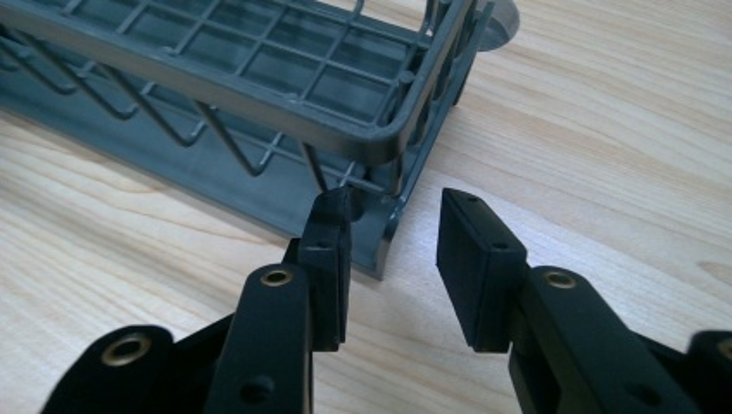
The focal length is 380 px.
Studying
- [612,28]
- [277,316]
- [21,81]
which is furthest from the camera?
[612,28]

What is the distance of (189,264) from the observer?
0.516 feet

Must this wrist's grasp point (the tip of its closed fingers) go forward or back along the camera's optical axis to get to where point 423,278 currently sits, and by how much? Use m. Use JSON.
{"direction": "forward", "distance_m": 0.041}

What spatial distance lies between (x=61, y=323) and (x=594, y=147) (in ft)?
0.798

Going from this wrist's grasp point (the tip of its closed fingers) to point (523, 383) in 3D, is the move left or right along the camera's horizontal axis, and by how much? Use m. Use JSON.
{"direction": "right", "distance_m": 0.022}

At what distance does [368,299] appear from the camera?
0.151m

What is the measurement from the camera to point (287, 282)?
0.071 m

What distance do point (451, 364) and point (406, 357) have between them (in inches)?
0.67

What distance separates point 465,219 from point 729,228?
0.148m

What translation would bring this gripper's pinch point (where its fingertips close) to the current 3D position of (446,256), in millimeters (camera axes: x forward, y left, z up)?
(-11, -13, -5)

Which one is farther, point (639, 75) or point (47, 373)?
point (639, 75)

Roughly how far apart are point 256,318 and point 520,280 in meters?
0.053

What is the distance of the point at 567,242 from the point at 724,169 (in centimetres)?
8.4

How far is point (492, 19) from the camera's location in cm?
20.5

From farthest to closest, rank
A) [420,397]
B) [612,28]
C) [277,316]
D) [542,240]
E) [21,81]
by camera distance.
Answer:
[612,28] → [21,81] → [542,240] → [420,397] → [277,316]

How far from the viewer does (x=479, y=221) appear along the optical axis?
3.47 inches

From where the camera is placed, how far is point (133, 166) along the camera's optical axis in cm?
17.3

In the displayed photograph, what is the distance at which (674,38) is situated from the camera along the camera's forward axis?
0.645 ft

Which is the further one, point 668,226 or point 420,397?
point 668,226

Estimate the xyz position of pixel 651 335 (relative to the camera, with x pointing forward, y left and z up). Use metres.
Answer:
(0.144, -0.111, -0.049)

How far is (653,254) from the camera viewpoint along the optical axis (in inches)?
6.10

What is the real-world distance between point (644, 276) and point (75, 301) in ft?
0.768

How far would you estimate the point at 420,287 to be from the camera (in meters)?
0.152

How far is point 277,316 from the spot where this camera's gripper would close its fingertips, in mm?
56

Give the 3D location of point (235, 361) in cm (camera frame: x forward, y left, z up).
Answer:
(5.3, 1.8, -2.2)

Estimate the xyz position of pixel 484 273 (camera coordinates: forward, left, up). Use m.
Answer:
(0.078, -0.025, -0.014)
